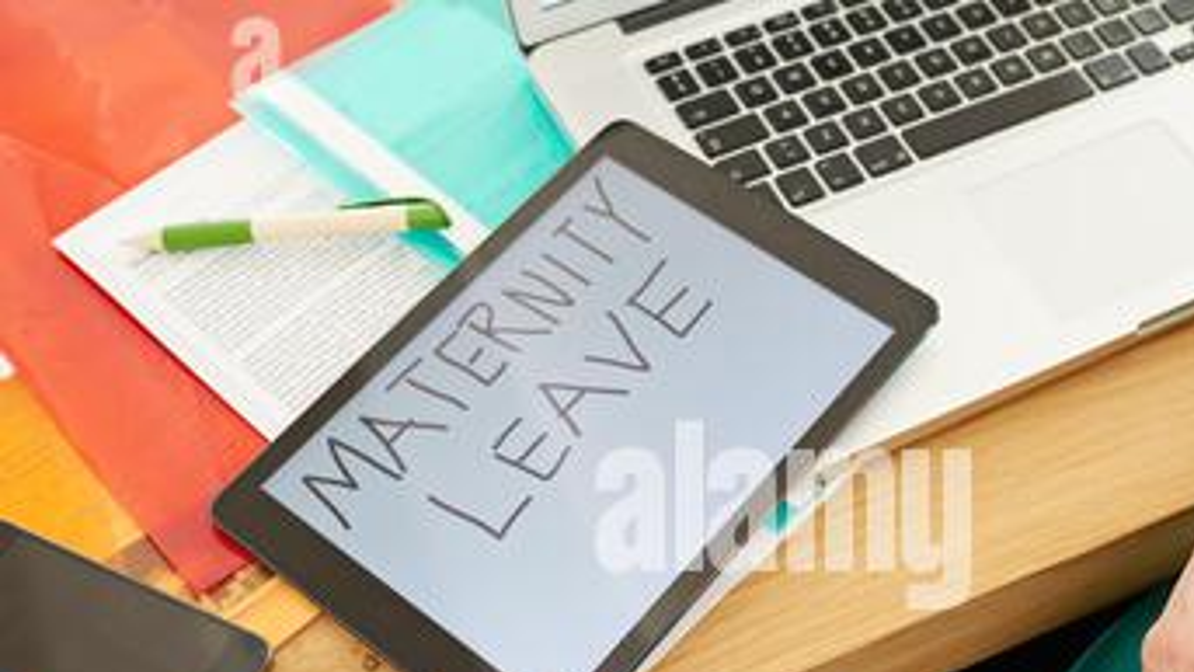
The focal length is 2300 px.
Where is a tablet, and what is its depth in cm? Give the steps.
Pixel: (572, 433)
Edge pixels: (342, 621), (816, 231)
Span in pixels = √((816 − 342)² + (621 − 231)²) = 614 px
Real span ≈ 22.5 cm
Distance from the camera = focal length × real span / span in pixels = 2300 × 22.5 / 614 = 84.3 cm
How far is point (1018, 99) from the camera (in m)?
0.919
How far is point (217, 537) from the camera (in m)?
0.833
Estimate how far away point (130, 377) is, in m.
0.862
